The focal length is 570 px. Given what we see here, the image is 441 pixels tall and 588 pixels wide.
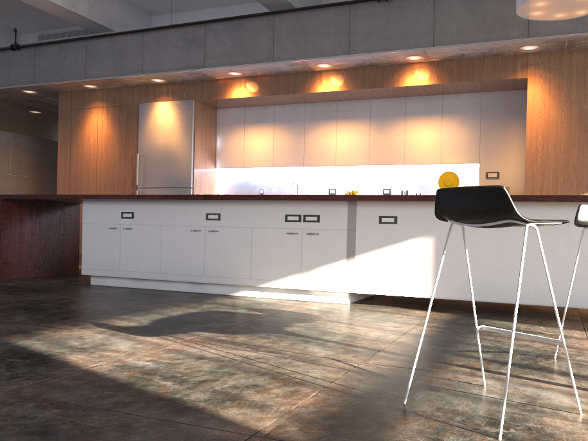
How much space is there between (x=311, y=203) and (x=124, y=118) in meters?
4.72

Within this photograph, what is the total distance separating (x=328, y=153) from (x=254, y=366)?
217 inches

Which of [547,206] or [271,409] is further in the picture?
[547,206]

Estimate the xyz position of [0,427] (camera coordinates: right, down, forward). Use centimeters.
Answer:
(-94, 67, 187)

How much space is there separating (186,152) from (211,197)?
297 cm

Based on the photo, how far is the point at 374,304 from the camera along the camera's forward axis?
503 centimetres

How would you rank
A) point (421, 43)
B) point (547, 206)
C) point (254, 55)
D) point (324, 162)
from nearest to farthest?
point (547, 206) → point (421, 43) → point (254, 55) → point (324, 162)

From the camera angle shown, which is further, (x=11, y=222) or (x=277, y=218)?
(x=11, y=222)

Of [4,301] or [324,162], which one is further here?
[324,162]

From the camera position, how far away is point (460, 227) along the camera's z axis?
4.58 m

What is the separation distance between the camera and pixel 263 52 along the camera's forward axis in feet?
23.7

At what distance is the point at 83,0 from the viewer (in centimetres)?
799

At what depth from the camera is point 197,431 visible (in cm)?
184

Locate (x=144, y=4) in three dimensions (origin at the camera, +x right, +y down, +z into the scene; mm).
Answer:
(-2229, -3240, 8793)

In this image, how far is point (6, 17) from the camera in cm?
966

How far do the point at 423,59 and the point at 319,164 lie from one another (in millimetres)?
2054

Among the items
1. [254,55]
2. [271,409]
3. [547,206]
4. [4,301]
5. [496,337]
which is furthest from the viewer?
[254,55]

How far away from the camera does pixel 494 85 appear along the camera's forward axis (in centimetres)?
676

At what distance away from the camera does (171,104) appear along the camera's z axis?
27.3ft

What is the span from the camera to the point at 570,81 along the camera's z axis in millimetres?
6149

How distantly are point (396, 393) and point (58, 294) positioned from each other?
4.00m

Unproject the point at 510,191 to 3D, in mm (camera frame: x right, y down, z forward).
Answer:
(2682, -356, 6907)

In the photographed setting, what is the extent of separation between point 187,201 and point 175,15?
4606 millimetres
